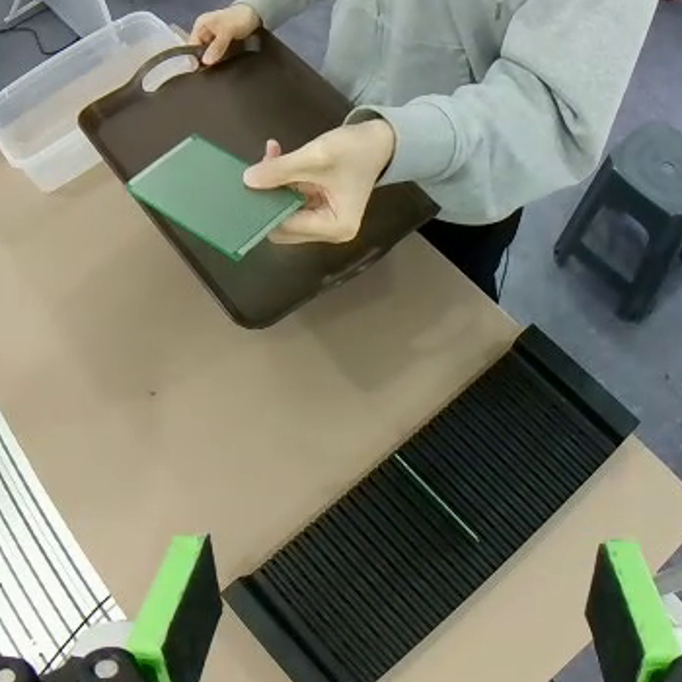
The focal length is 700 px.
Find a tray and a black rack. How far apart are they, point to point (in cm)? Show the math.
Tray: pixel (260, 96), depth ≈ 83.2 cm
Black rack: pixel (377, 573), depth ≈ 73.6 cm
Gap in the image plane ≈ 58.8 cm
Depth gap = 83.2 - 73.6 = 9.6 cm
Distance = √(gap in the image plane² + depth gap²) = √(58.8² + 9.6²) = 59.6 cm
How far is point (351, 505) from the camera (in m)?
0.767
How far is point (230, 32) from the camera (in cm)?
82.8
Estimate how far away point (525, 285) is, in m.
1.943
